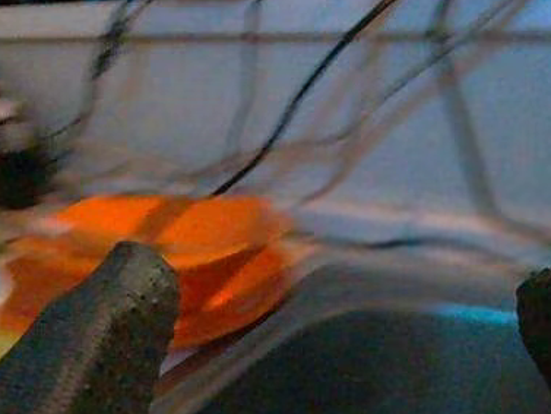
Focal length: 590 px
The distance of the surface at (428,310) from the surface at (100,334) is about 402 millimetres.
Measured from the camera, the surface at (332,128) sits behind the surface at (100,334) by 472 millimetres.
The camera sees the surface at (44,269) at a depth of 381 millimetres.
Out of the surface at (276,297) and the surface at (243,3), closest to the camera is the surface at (276,297).
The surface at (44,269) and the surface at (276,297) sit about 157 millimetres from each other.
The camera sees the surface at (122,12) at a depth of 629 millimetres.
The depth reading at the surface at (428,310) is 442 millimetres.
